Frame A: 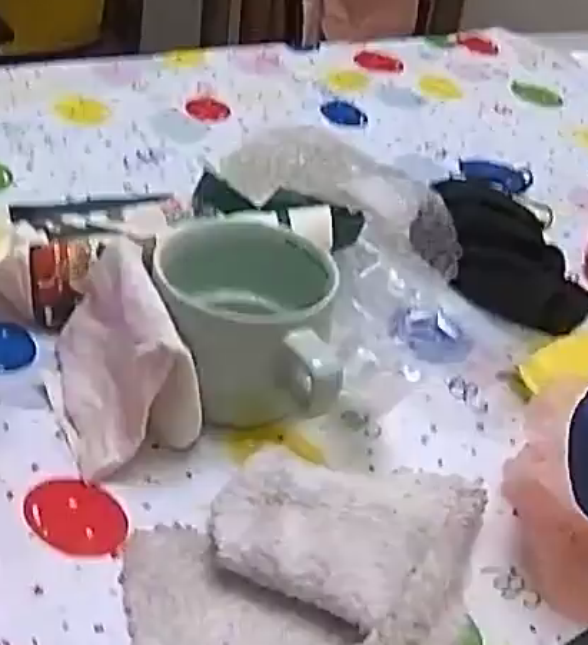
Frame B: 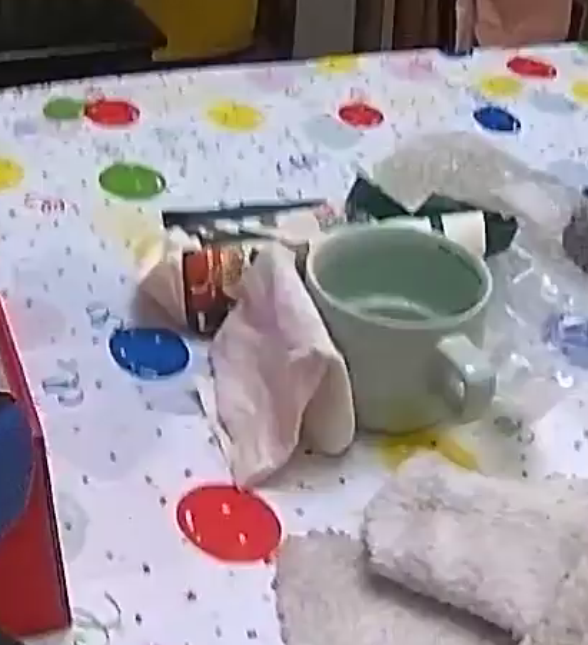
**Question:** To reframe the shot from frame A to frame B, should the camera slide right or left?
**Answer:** Left.

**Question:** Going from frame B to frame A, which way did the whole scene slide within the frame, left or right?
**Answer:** Left.

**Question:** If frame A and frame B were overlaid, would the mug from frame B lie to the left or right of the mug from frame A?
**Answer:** Right.

